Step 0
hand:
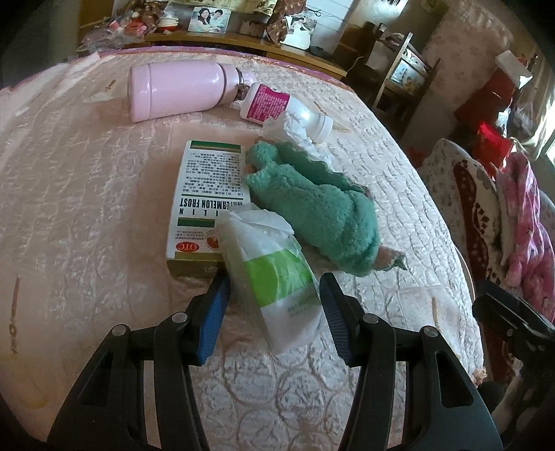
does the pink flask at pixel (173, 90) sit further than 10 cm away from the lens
Yes.
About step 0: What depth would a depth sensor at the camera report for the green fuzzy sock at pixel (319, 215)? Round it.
Approximately 13 cm.
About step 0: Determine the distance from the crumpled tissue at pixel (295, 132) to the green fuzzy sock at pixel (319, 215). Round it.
Approximately 7 cm.
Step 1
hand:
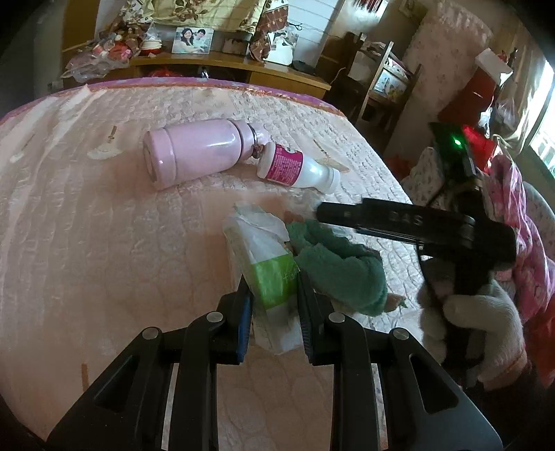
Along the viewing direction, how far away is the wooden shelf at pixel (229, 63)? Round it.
Approximately 97 cm.
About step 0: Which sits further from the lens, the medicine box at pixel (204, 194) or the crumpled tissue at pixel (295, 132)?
The crumpled tissue.
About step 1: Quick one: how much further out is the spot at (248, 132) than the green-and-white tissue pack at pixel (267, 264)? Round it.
Approximately 15 cm.
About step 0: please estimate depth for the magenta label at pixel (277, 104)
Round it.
Approximately 21 cm.
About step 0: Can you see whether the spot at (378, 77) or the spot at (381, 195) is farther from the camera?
The spot at (378, 77).
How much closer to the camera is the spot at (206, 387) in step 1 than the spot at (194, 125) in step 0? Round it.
16 cm.
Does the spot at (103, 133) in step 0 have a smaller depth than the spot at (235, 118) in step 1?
Yes.
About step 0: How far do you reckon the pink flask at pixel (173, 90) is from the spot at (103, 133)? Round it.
Approximately 10 cm.
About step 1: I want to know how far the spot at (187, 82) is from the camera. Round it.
Approximately 47 cm.
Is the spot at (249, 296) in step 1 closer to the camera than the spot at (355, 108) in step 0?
Yes.
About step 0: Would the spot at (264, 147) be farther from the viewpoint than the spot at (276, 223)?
Yes.
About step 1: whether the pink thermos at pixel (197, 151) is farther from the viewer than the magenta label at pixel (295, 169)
No.
